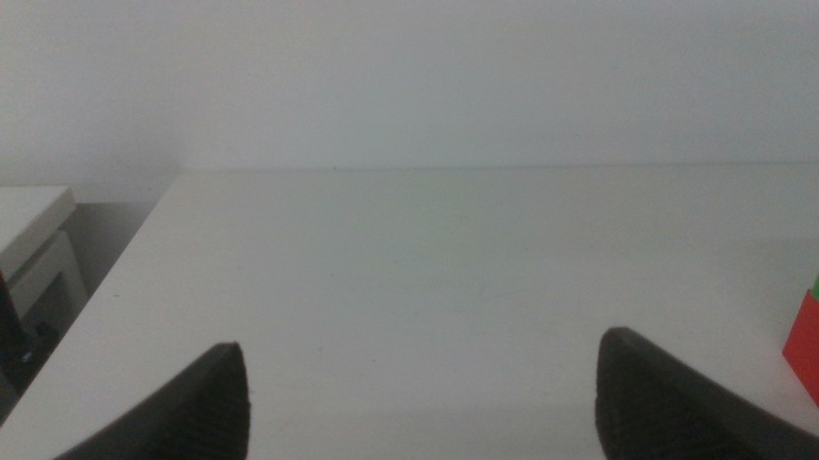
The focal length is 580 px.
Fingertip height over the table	16.6cm.
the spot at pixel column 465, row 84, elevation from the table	9.8cm.
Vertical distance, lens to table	24.7cm.
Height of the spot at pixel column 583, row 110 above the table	6.9cm.
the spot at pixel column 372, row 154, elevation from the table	2.3cm.
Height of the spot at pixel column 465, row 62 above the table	12.1cm.
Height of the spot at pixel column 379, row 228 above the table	0.0cm.
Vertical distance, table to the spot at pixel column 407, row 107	7.6cm.
